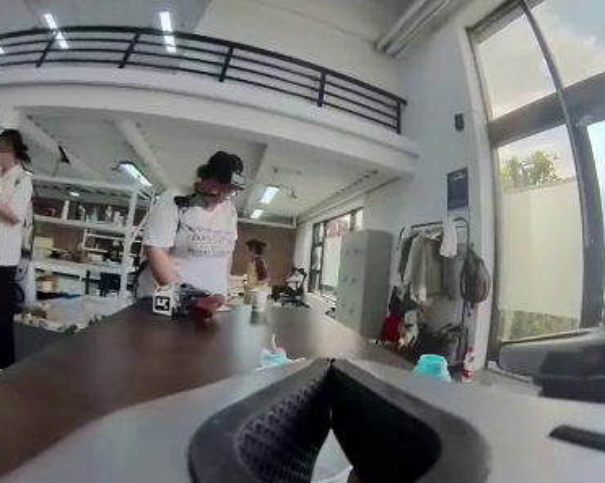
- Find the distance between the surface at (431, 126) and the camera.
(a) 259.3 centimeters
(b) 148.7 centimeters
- (a) 259.3 centimeters
